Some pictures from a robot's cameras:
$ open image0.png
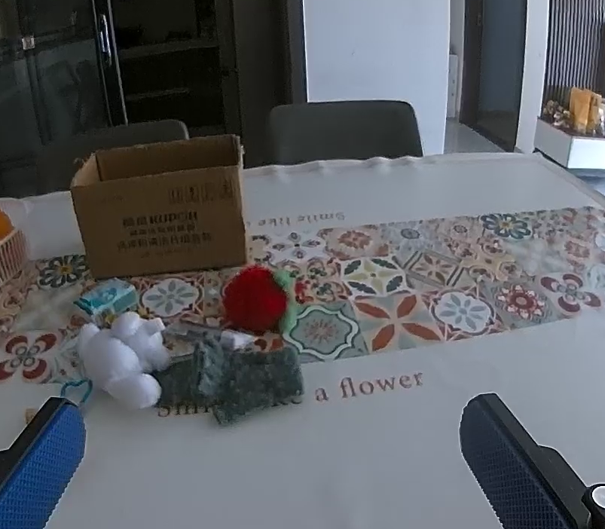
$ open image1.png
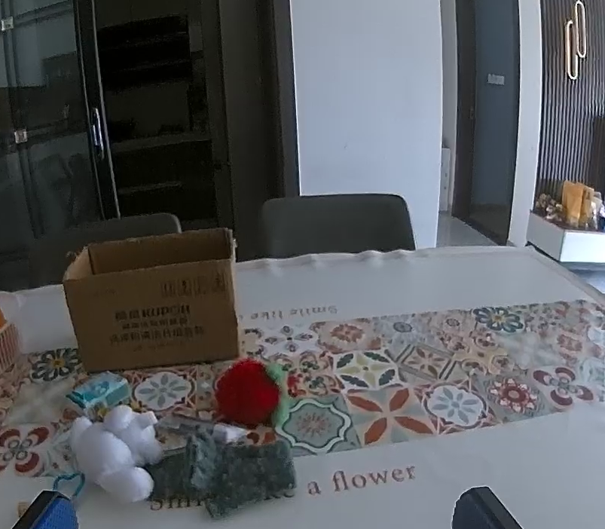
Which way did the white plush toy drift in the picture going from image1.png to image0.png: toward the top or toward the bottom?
toward the top
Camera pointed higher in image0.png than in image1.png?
no
